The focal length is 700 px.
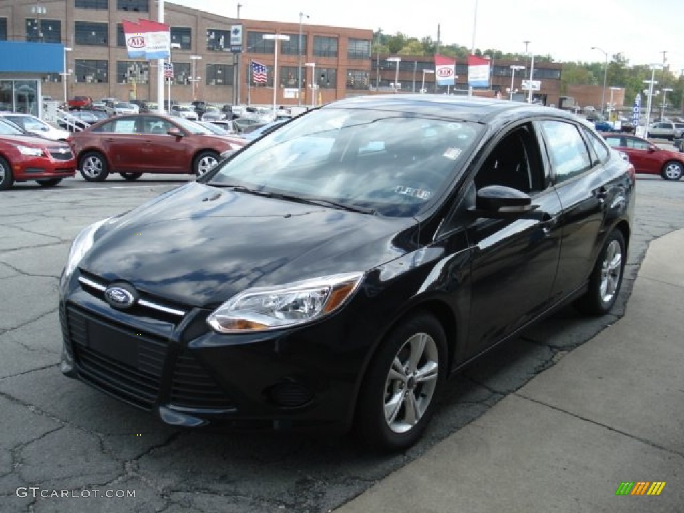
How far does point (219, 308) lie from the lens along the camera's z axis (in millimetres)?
2867

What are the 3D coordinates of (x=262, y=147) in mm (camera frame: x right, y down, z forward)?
(-522, -720, 4605)

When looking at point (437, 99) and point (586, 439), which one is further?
point (437, 99)

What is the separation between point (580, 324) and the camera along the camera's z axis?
219 inches

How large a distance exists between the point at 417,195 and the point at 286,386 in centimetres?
130

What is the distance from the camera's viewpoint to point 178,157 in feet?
49.9

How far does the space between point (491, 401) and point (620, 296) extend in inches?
118

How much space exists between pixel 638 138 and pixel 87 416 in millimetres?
25717

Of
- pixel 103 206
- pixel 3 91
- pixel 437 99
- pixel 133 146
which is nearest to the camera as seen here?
pixel 437 99

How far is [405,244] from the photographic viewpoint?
3297 millimetres

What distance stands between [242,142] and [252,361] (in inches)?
523

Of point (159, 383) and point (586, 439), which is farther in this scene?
point (586, 439)

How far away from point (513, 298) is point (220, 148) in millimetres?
11893

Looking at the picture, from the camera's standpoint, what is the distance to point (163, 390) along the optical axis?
116 inches

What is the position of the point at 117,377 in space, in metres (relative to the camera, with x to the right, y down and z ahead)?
(-1.00, 0.54, 3.12)

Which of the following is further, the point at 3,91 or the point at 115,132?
the point at 3,91

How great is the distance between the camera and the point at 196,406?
2934 mm

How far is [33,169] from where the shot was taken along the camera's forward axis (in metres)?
13.1

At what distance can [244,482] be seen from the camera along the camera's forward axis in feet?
9.88

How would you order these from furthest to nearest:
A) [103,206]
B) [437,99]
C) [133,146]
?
[133,146], [103,206], [437,99]

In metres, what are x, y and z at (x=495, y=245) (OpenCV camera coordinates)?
(0.83, -0.06, 3.79)

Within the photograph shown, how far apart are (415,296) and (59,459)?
175 centimetres

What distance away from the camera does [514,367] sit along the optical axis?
4602 mm
